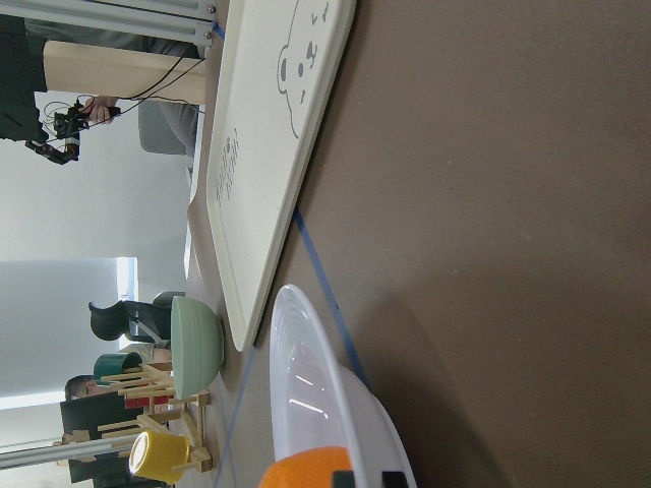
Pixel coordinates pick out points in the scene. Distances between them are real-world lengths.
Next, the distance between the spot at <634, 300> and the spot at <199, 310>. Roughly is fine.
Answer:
Estimated: 54 cm.
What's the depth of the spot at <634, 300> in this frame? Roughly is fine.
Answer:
It's 12 cm away.
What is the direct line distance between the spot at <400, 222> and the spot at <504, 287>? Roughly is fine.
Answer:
roughly 7 cm
